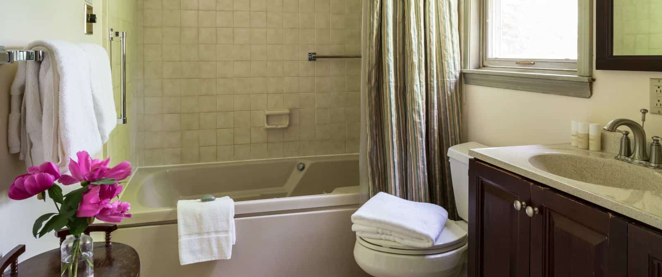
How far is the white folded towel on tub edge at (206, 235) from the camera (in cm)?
230.7
